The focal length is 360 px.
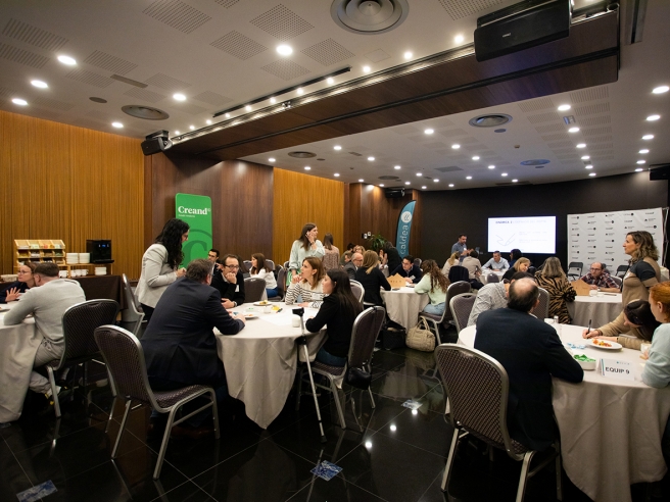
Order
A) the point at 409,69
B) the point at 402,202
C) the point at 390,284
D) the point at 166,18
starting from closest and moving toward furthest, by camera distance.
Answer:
the point at 166,18 < the point at 409,69 < the point at 390,284 < the point at 402,202

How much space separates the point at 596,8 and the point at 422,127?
3629mm

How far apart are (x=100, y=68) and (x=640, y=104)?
24.3ft

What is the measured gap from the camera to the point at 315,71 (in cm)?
454

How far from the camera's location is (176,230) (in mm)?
3745

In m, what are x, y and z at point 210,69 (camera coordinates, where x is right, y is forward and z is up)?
(-1.51, 4.53, 2.22)

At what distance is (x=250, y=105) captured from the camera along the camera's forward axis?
5.69 m

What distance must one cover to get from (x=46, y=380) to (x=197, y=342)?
1.78 meters

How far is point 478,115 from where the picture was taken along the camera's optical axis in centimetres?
597

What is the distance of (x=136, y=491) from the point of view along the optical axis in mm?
2276

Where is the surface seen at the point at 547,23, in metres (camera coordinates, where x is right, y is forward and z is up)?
(1.76, 2.93, 1.87)

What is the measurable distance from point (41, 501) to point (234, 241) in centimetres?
740

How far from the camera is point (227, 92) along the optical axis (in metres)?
5.20

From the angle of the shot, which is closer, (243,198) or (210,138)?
(210,138)

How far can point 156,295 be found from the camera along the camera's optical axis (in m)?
3.69

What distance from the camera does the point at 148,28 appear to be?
3654 mm

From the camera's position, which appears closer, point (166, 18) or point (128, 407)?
point (128, 407)

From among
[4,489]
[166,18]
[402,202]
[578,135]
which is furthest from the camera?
[402,202]

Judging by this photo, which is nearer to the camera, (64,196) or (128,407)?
(128,407)

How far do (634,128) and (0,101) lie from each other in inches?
411

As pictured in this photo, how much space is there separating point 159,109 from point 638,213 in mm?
12253

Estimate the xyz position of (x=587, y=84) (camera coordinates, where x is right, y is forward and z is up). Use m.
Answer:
(3.00, 4.20, 1.98)

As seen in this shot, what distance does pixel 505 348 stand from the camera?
1.92 m
